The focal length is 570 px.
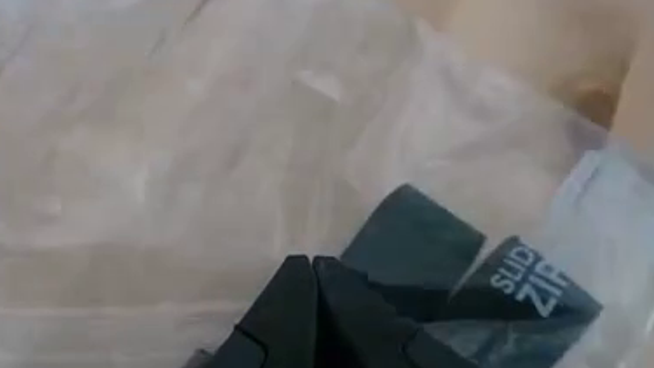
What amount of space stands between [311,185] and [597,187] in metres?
0.064

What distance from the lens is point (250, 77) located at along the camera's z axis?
0.126 meters

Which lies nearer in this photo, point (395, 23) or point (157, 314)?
point (157, 314)

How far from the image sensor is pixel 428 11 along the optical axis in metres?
0.144

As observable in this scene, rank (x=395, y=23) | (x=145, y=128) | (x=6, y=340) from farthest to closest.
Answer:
1. (x=395, y=23)
2. (x=145, y=128)
3. (x=6, y=340)

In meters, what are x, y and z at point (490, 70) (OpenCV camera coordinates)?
(0.038, -0.027, 0.140)

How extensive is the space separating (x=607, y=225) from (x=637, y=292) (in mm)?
15

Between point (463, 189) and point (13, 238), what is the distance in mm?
93

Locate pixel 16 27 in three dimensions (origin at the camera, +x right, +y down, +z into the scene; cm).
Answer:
(-7.0, -3.6, 12.0)

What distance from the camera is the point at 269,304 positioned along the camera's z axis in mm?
82

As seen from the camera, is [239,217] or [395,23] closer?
[239,217]

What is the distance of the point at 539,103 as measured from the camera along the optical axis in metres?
0.139

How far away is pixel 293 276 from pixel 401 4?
0.081 metres

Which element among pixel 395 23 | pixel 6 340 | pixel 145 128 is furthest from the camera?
pixel 395 23

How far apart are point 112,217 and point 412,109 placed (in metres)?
0.069

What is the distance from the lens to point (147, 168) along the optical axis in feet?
0.370

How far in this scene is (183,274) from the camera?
0.107m

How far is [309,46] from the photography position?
0.436 ft

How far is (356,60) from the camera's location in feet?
0.438

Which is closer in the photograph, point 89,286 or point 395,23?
point 89,286

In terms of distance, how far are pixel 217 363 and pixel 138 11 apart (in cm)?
9.4

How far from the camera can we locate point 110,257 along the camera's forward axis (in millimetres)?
105

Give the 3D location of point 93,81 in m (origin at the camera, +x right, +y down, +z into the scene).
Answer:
(-0.051, -0.023, 0.118)
